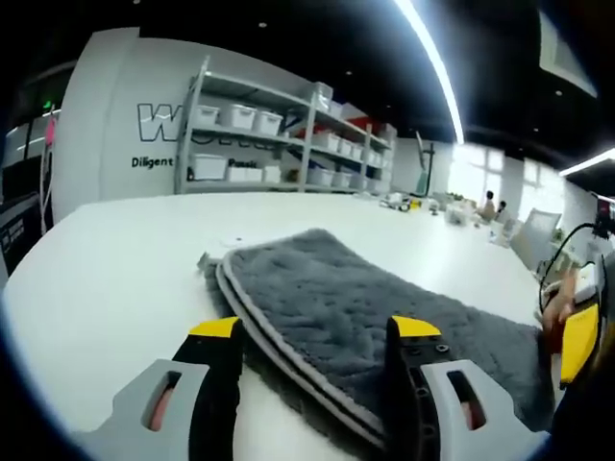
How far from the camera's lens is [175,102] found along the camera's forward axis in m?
1.628

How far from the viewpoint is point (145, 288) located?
0.161m

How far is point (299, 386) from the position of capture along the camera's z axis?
0.101 metres

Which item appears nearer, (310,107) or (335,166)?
(310,107)

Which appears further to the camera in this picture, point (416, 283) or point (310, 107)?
point (310, 107)

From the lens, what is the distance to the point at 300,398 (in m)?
0.093

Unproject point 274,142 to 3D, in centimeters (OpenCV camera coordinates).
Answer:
(-51.7, -123.4, 267.1)

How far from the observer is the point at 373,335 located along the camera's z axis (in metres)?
0.130

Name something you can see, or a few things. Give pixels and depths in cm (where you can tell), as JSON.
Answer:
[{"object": "white table", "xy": [115, 259]}, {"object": "towel", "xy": [356, 307], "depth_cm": 15.9}]

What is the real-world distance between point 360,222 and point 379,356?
0.540 m

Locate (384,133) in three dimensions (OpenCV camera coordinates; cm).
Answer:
(194.7, -253.5, 472.4)

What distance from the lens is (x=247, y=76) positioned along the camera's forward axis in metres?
2.131

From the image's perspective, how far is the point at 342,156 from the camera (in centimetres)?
301.0

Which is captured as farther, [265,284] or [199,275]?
[199,275]

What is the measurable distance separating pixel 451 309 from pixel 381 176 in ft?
16.701

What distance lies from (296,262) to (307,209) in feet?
1.641

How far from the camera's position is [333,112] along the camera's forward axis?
273.0 cm

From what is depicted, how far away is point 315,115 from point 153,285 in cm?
309.3
